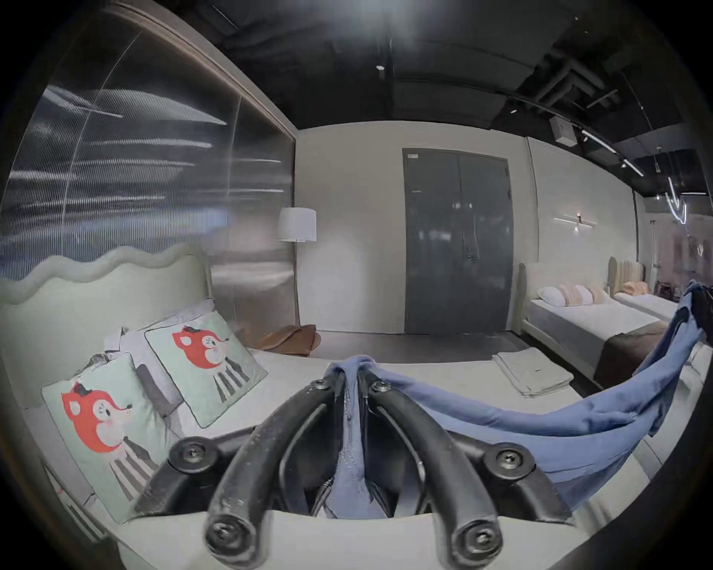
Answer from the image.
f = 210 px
Query: What distance separates point [270, 389] from the camera? Reply in plain English.
Result: Depth: 77.3 centimetres.
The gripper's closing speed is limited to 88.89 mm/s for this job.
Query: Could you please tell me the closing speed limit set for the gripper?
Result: The gripper's closing speed is limited to 88.89 mm/s.
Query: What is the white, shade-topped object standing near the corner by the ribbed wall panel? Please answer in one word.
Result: Lamp
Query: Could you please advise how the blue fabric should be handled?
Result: Hold it gently but securely and move it slowly so that it doesn't snag or stretch.
Query: Find the distance between point [196, 359] and the camera. Reply in plain English.
Result: Roughly 60.6 centimetres from the viewpoint.
Query: Work out which of point [200, 374] and the folded grey cloth at [533, 371] is closer to the camera. Reply in plain English.
Result: Point [200, 374] is nearer the lens.
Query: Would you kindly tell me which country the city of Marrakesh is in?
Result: Marrakesh is in Morocco.
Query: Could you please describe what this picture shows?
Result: A black gripper holds a piece of blue fabric over a bed in a showroom-like room, with patterned pillows on the left and more beds in the background on the right.
Query: Depth to point [284, 369], please. Reply in plain English.
Result: The camera is 93.6 centimetres from point [284, 369].
